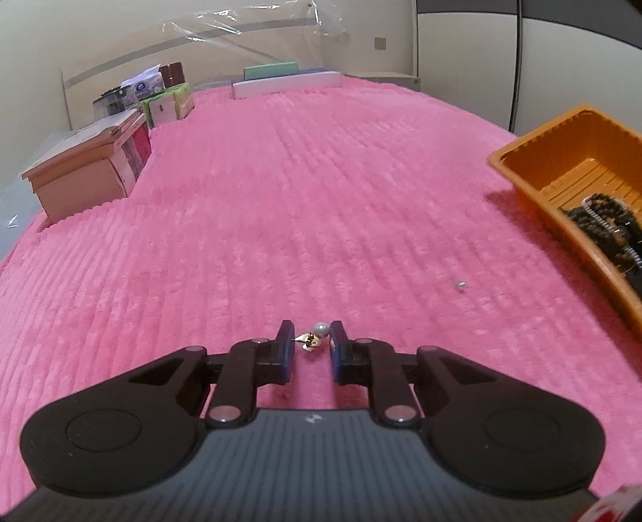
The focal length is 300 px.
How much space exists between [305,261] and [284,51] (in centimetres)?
165.0

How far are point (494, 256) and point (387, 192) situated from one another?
12.6cm

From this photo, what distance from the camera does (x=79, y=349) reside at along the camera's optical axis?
0.159m

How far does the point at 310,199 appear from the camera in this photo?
0.290 metres

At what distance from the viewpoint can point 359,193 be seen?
29.3 centimetres

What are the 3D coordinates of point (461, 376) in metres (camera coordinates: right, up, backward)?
(0.043, -0.035, -0.079)

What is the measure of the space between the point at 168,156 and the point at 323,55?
58.92 inches

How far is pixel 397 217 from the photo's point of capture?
0.844ft

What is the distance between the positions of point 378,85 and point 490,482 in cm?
100.7

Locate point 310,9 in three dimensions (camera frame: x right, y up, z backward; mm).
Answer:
(-52, 1432, -1269)

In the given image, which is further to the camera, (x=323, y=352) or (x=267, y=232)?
(x=267, y=232)

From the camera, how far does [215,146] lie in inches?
17.55

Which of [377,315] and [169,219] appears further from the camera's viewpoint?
[169,219]

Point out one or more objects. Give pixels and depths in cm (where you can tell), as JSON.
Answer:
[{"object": "pearl earring", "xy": [315, 336]}, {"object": "small loose pearl", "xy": [460, 284], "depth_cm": 19.0}, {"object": "ribbed pink blanket", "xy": [321, 193], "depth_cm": 29.6}]

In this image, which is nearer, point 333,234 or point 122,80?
point 333,234

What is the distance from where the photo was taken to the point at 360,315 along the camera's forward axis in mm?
180

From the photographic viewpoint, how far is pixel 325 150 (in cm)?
38.8

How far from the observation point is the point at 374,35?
151.2cm
